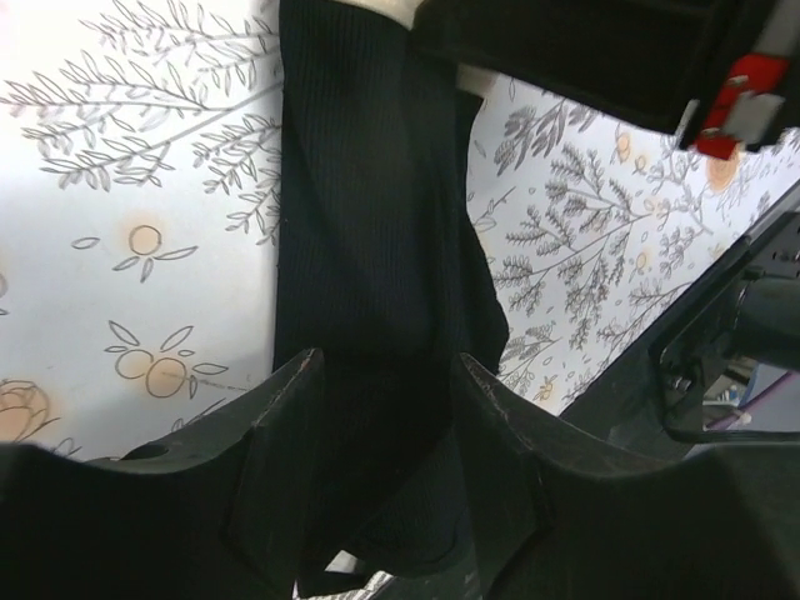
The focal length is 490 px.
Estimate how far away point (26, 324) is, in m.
0.13
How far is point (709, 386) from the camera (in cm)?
34.7
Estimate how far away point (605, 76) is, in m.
0.12
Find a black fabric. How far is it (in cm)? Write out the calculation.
Location: (384, 281)
Edge pixels: (387, 569), (395, 24)
Apparent span = √((395 - 387)² + (569 - 24)²) = 545 px
Actual span ≈ 19.7 cm
Depth = focal length × actual span / apparent span = 490 × 19.7 / 545 = 17.7 cm
